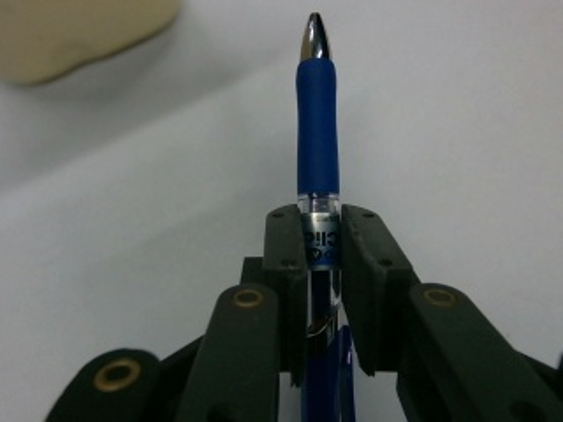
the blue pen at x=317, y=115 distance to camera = 9.4 cm
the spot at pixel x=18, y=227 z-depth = 13.5 cm
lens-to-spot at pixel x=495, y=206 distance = 13.9 cm
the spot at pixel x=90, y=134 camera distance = 14.6 cm
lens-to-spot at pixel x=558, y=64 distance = 15.7 cm
